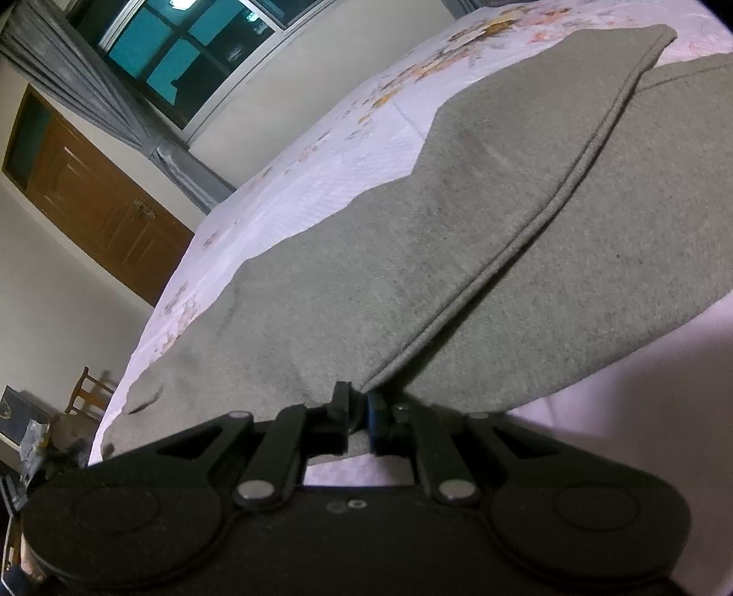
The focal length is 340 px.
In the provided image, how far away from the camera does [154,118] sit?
143.8cm

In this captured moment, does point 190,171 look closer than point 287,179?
No

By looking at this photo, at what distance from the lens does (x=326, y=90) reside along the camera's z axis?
146.0 cm

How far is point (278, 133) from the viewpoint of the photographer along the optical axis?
5.270 ft

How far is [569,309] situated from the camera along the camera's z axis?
0.339ft

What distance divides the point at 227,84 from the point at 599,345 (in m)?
1.997

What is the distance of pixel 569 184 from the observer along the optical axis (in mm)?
116

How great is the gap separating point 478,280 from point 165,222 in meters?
2.258

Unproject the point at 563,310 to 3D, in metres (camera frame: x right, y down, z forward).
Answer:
(0.070, -0.002, 0.105)

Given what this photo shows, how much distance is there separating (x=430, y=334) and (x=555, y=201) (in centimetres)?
7.6

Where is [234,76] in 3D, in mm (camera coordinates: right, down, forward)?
(-680, -1273, 1399)

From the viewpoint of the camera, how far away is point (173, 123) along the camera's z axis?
1548mm

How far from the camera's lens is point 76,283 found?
6.082 feet

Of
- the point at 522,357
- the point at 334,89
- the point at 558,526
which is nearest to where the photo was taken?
the point at 558,526

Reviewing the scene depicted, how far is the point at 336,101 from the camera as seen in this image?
149.9cm

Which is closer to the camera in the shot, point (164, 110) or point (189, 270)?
point (189, 270)

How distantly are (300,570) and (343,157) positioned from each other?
51.1cm
